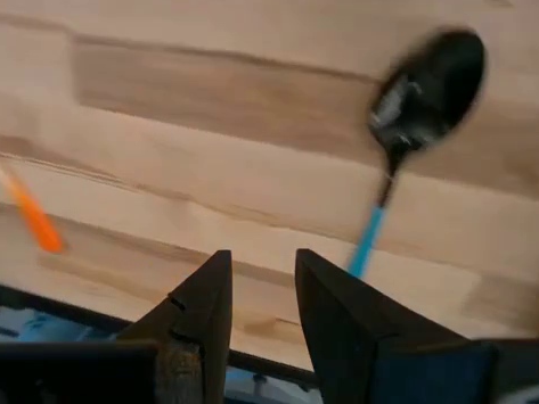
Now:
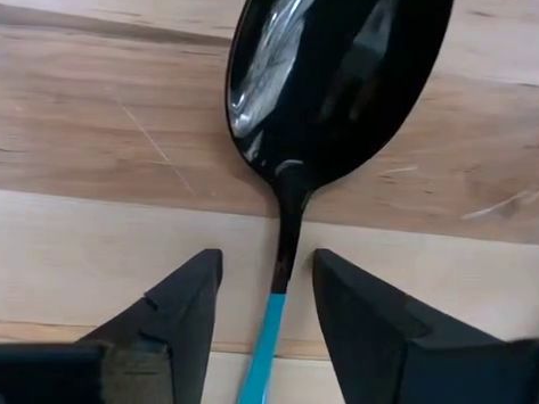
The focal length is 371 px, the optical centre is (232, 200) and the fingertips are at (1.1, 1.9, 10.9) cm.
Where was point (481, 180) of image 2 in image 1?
[513, 160]
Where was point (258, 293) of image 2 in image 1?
[369, 207]
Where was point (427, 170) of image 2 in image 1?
[480, 151]
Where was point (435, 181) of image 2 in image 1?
[485, 157]
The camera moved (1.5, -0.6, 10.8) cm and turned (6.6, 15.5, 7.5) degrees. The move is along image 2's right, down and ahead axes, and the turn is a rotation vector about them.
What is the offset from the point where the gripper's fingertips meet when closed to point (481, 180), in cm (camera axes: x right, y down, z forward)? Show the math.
Match in image 1: (513, 160)
Lens distortion: small
Corrected for the turn = (513, 160) rotated by (-6.6, -15.5, -7.5) degrees = (374, 181)
Parallax in x = 374 − 481 = -107 px
Pixels from centre = 374 − 232 = 142 px
Depth = (focal length × move right − pixels from centre × move ahead) / parallax = (371 × 1.5 − 142 × 10.8) / (-107) = (556.5 − 1533.6) / (-107) = -977.1 / (-107) = 9.1 cm
Right of the camera = (x − centre x) × depth / focal length = (481 − 232) × 9.1 / 371 = 6.1 cm
Down from the camera = (y − centre y) × depth / focal length = (180 − 200) × 9.1 / 371 = -0.5 cm
Offset = (right, down, depth) − fingertips = (6.1, -0.5, 9.1) − (1.1, 1.9, 10.9) = (5.0, -2.4, -1.8) cm
Between the fingers? no
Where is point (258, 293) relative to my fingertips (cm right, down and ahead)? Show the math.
Match in image 1: (369, 207)
Lens distortion: small
Corrected for the turn = (369, 207) rotated by (-6.6, -15.5, -7.5) degrees = (266, 238)
Parallax in y = 238 − 293 = -55 px
Pixels from centre = 238 − 200 = 38 px
Depth = (focal length × move down − pixels from centre × move ahead) / parallax = (371 × (-0.6) − 38 × 10.8) / (-55) = (-222.6 − 410.4) / (-55) = -633 / (-55) = 11.5 cm
Right of the camera = (x − centre x) × depth / focal length = (258 − 232) × 11.5 / 371 = 0.8 cm
Down from the camera = (y − centre y) × depth / focal length = (293 − 200) × 11.5 / 371 = 2.9 cm
Offset = (right, down, depth) − fingertips = (0.8, 2.9, 11.5) − (1.1, 1.9, 10.9) = (-0.3, 1.0, 0.6) cm
Between the fingers? maybe
